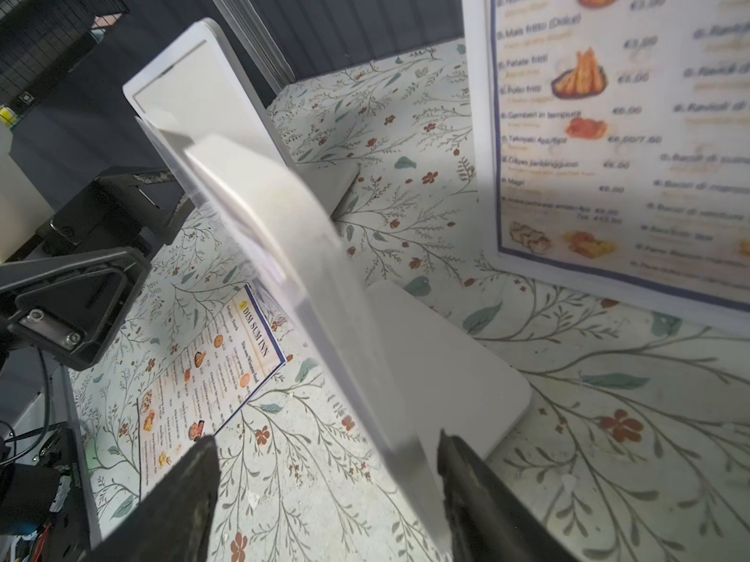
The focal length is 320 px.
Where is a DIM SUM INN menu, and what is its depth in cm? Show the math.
Pixel: (200, 390)
Endpoints: (139, 452), (266, 322)
Apparent size = √((266 - 139)² + (452 - 322)²) = 182 px
Physical size ≈ 19.5 cm
Depth = focal length × physical size / apparent size = 320 × 19.5 / 182 = 34.3 cm
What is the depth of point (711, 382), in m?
0.160
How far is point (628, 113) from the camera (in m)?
0.148
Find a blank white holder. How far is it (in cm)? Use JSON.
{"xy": [419, 378], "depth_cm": 23.6}
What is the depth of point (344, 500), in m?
0.220
